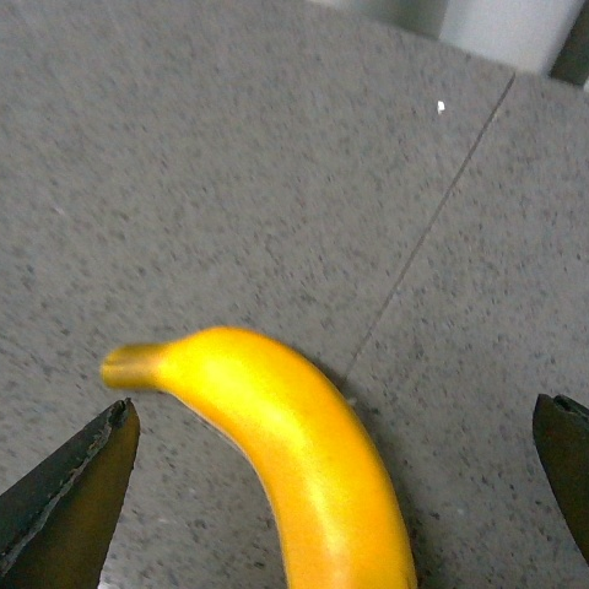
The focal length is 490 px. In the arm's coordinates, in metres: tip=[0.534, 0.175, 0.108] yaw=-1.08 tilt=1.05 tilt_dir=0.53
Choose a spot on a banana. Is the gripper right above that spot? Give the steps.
Banana: pixel (314, 459)
Spot straight below the gripper: (316, 459)
Offset right in the picture ≈ 0.000 m
Offset up in the picture ≈ 0.000 m
Picture right, in the arm's axes = (cos(yaw), sin(yaw)) = (cos(-1.08), sin(-1.08)) = (0.471, -0.882)
Picture up, in the arm's axes = (-sin(yaw), cos(yaw)) = (0.882, 0.471)
Move = offset right · picture right + offset up · picture up = 0.000 · (0.471, -0.882) + 0.000 · (0.882, 0.471) = (0.000, 0.000) m
Target = tip + move = (0.534, 0.175) + (0.000, 0.000) = (0.534, 0.175) m
Distance to move = √(0.000² + 0.000²) = 0.000 m
Lined up (within 0.02 m)? 0.000 < 0.02, so yes
